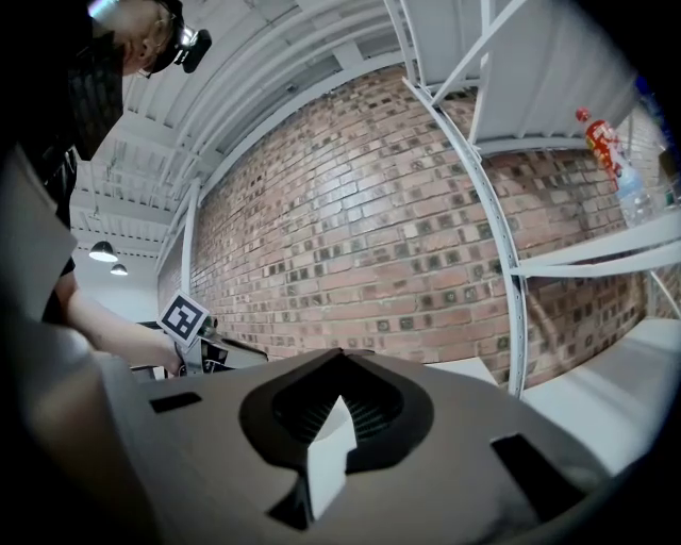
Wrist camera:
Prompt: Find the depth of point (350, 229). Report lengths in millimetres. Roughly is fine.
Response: 614 mm

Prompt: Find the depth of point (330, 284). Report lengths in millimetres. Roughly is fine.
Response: 635 mm

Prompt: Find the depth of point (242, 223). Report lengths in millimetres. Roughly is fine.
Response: 985 mm

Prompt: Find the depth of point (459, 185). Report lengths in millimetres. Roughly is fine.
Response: 442 mm

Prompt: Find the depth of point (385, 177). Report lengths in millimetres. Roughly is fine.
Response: 563 mm

